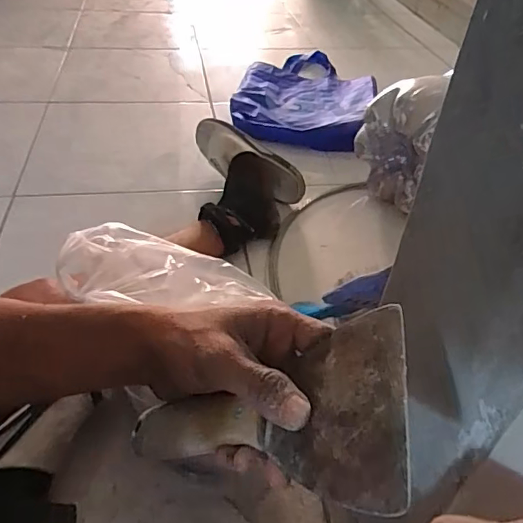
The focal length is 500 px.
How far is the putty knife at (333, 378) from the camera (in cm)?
26.3
